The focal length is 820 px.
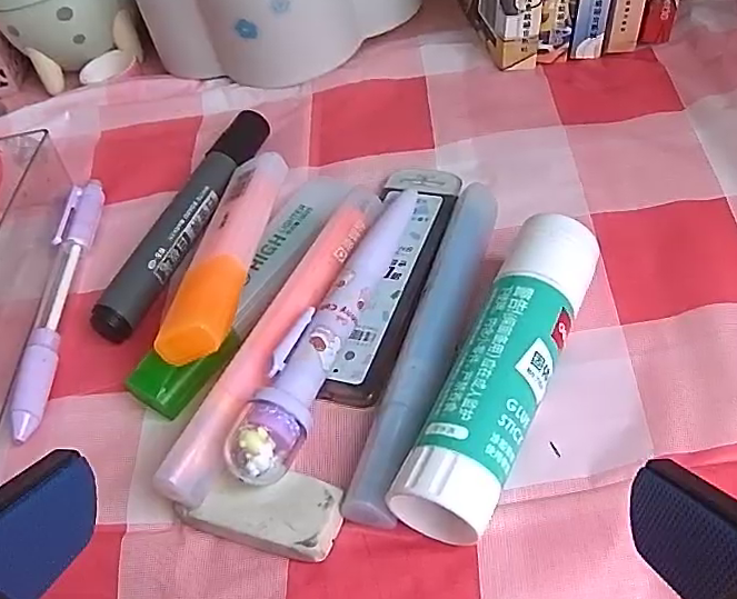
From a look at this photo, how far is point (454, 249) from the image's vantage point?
0.294 m

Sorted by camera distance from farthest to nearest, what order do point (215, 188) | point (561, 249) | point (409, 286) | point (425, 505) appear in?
point (215, 188) → point (409, 286) → point (561, 249) → point (425, 505)

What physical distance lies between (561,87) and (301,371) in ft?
0.627

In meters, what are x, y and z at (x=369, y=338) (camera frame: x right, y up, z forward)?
(0.000, -0.013, 0.280)

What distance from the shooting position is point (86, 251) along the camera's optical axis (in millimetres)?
347

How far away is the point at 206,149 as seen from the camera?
37.6cm

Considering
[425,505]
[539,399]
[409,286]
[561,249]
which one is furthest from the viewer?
[409,286]

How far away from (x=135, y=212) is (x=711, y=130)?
9.92 inches

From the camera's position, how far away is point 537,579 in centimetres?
21.9

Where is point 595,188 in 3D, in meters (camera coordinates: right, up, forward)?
(0.089, 0.043, 0.315)

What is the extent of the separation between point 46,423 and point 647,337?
0.215 m

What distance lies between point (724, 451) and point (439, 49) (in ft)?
0.802

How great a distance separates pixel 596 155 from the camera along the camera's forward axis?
1.071 ft

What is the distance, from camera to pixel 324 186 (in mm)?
330

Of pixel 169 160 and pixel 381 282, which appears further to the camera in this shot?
pixel 169 160

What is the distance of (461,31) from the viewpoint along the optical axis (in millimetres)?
402

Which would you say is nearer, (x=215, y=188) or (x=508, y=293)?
(x=508, y=293)

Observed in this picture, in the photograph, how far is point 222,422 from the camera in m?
0.251

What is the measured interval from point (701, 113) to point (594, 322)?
0.121 meters

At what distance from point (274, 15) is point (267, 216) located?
106 millimetres

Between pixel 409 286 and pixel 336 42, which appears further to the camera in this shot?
pixel 336 42

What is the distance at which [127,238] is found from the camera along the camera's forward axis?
34.9 cm

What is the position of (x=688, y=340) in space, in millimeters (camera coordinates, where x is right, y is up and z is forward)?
(105, -14, 260)
